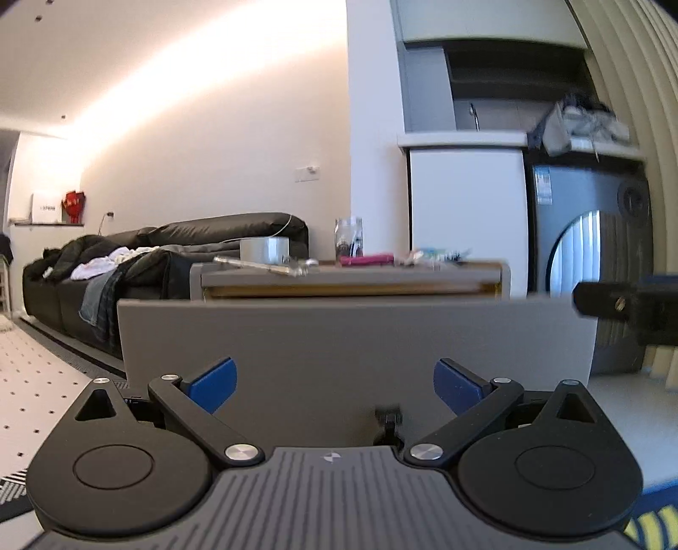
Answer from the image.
How far from the camera would you say the point at (x=176, y=88) is? Use a full sentence. -> Along the camera's viewing axis, the point at (x=176, y=88) is 2.329 m out.
From where the camera sits, does the point at (x=129, y=424) lie nearer than the point at (x=416, y=210)? (yes/no) -> yes
Taking 0.1 m as the threshold, is the point at (x=312, y=363) beyond it from the camera? (yes/no) -> yes
Camera-wise, the point at (x=385, y=188) or the point at (x=225, y=88), which is closer? Use a full sentence. -> Between the point at (x=385, y=188) and the point at (x=225, y=88), the one that comes first in depth is the point at (x=385, y=188).
How far is the point at (x=129, y=424) from the point at (x=312, y=363)? Use a full sentence. -> The real-world distance between the point at (x=129, y=424) and the point at (x=312, y=363) is approximately 0.153 m.
Is the point at (x=602, y=236) more than 2 m from where the picture was taken? (yes/no) -> no
